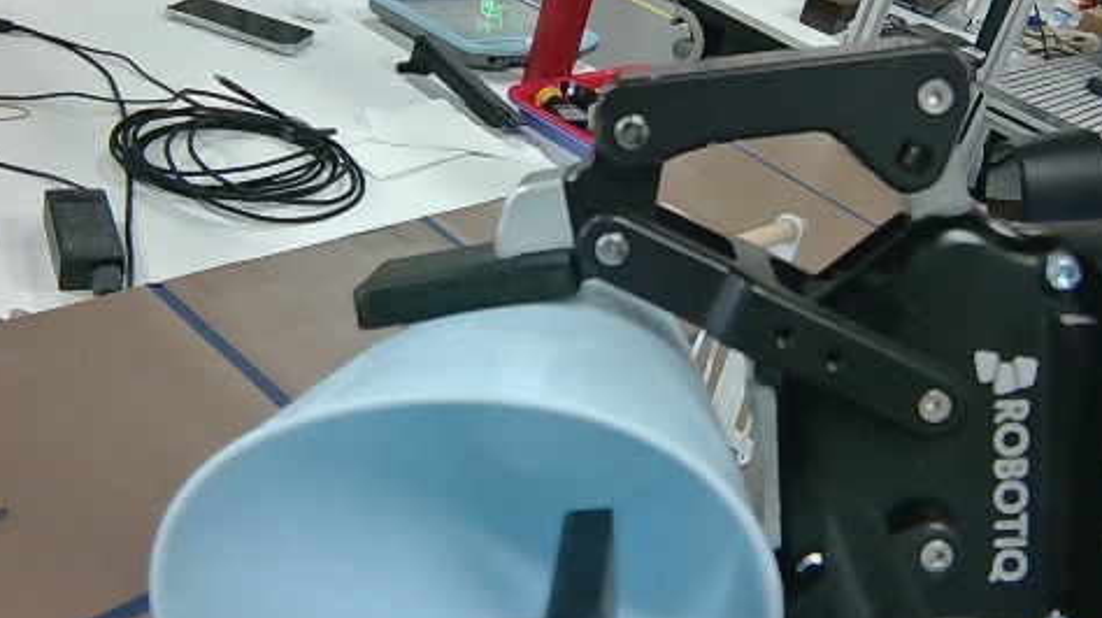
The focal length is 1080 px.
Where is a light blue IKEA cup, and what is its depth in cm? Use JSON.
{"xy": [380, 523], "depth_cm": 18.1}
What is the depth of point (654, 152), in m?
0.172
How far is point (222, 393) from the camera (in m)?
0.658
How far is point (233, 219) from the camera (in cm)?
97.1
